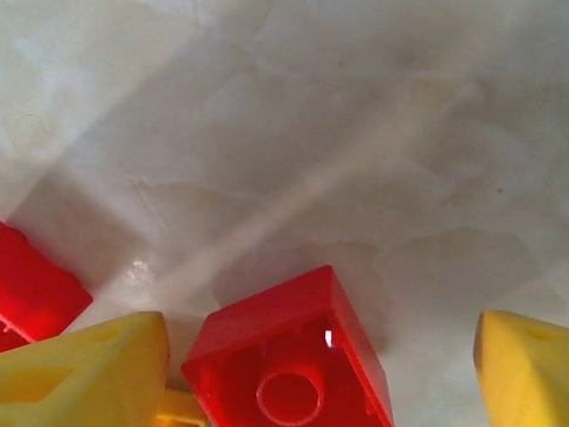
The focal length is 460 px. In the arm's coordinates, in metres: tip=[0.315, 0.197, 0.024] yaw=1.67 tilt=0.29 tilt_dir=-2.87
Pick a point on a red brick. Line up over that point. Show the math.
Red brick: at (290, 359)
Spot straight below the gripper: (322, 334)
Gap right in the image ≈ -0.006 m
Gap up in the image ≈ -0.002 m
Image right, in the arm's axes = (cos(yaw), sin(yaw)) = (cos(1.67), sin(1.67)) = (-0.099, 0.995)
Image up, in the arm's axes = (-sin(yaw), cos(yaw)) = (-0.995, -0.099)
Move = gap right × image right + gap up × image up = -0.006 × (-0.099, 0.995) + (-0.002) × (-0.995, -0.099) = (0.003, -0.006) m
Target = tip + move = (0.315, 0.197) + (0.003, -0.006) = (0.318, 0.191) m
Distance to move = √(0.003² + (-0.006)²) = 0.007 m
Lined up to begin with (within 0.02 m)? 0.007 < 0.02, so yes
